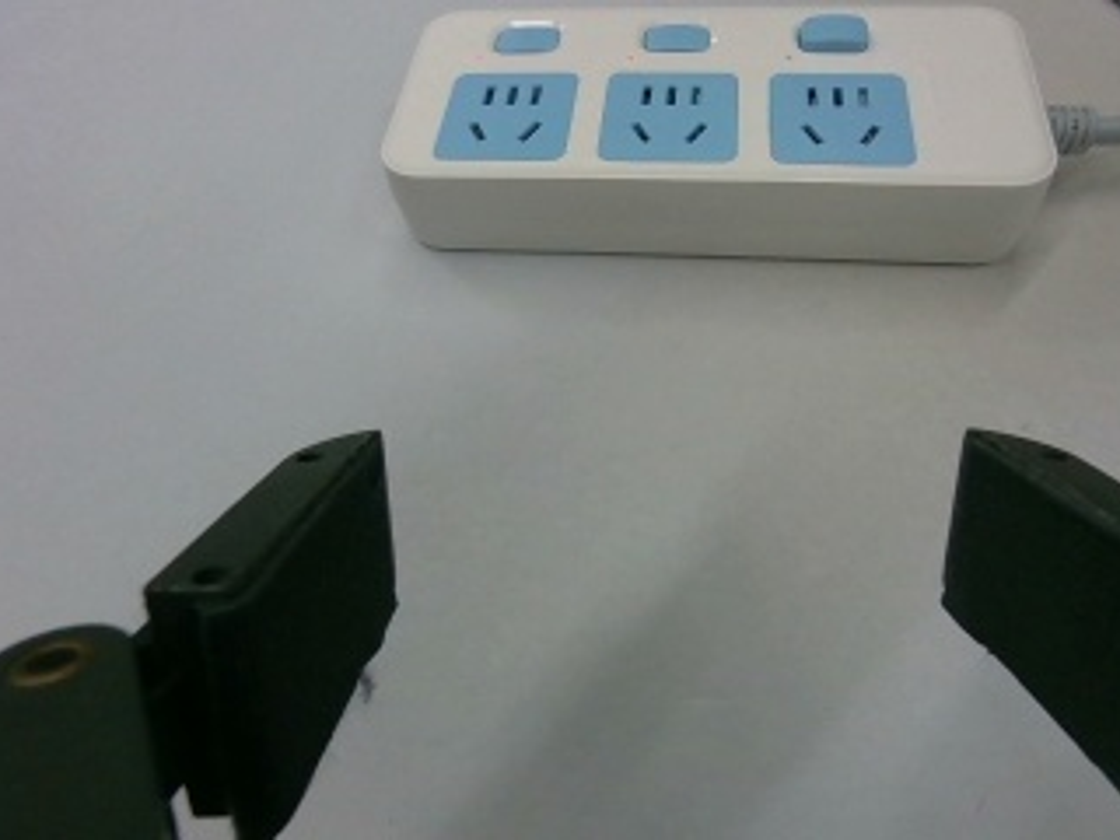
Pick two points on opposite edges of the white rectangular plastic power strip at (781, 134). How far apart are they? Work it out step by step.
Actual size ≈ 16.5 cm
Edges: (390, 134), (1048, 134)
Size in the image = 1048 − 390 = 658 px
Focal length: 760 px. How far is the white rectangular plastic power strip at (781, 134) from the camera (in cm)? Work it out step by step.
Distance from the camera = focal length × actual size ÷ size in the image = 760 × 16.5 ÷ 658 = 19.1 cm
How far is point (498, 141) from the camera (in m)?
0.193
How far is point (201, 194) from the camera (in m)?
0.234
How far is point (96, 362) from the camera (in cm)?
20.3
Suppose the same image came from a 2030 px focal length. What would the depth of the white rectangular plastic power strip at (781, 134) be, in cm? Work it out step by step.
Distance from the camera = focal length × actual size ÷ size in the image = 2030 × 16.5 ÷ 658 = 50.9 cm
